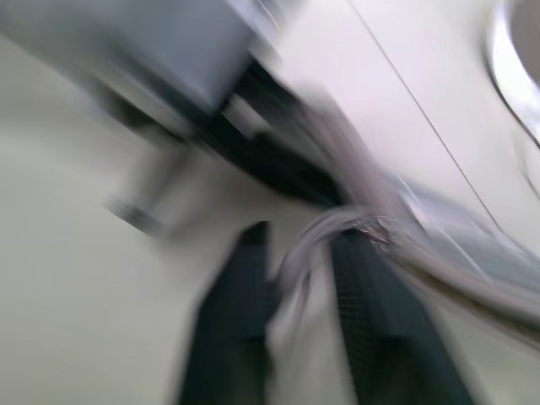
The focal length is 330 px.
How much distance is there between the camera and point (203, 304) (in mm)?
69

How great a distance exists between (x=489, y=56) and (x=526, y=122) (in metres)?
0.080

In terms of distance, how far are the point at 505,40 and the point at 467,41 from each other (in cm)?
3.5

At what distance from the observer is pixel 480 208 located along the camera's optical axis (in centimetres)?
24.8

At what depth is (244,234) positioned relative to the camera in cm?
8.3

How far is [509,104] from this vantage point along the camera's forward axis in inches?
12.61

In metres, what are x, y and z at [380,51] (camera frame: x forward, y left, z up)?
(0.276, -0.095, 0.127)

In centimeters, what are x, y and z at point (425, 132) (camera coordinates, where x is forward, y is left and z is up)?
(25.8, -12.4, 5.5)

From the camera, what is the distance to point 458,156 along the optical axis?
262mm

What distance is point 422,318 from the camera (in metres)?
0.064

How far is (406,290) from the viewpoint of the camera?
6.8cm

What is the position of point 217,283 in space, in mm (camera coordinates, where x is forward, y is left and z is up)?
(71, 10, -17)

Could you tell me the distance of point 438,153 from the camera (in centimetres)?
25.4

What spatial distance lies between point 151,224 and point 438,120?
0.783ft

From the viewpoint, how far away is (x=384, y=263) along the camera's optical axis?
0.075 meters

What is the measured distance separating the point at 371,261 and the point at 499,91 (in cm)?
34.3
